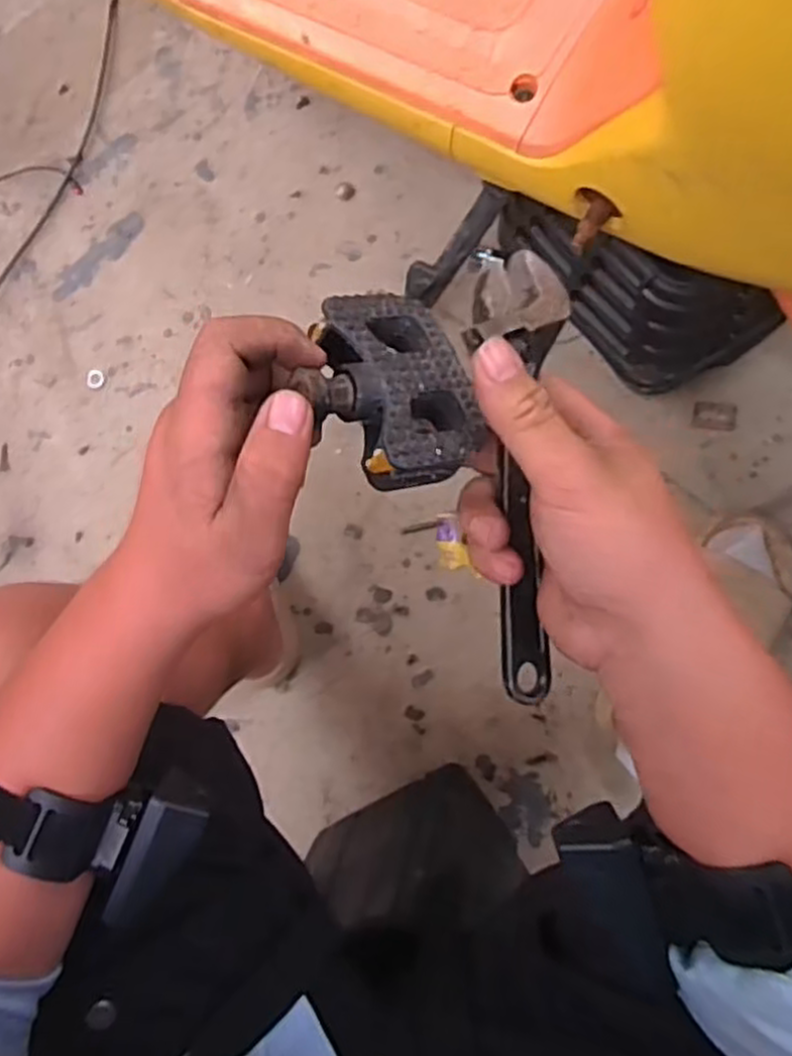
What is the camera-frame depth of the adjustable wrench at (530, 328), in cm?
34.3
